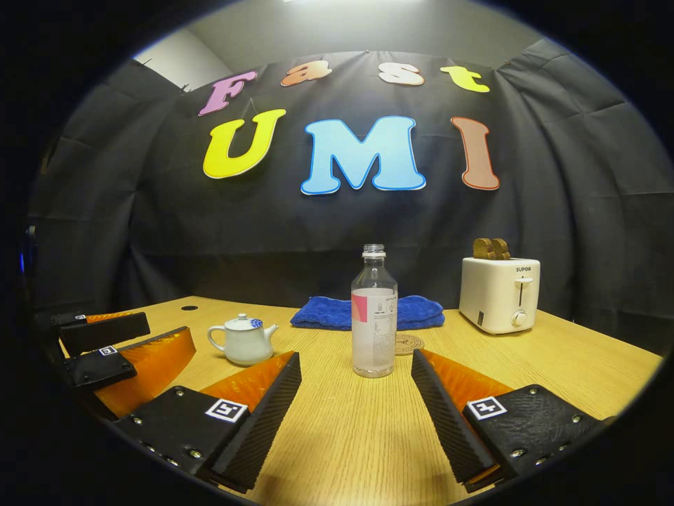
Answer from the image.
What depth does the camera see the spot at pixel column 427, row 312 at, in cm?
44.1cm
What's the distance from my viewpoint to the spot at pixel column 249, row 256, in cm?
64.9cm
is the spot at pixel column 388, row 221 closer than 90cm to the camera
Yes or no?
Yes
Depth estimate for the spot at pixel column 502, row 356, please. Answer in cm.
24.7cm
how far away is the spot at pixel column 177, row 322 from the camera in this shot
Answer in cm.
43.0cm
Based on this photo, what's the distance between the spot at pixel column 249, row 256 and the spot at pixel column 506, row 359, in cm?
69.8cm
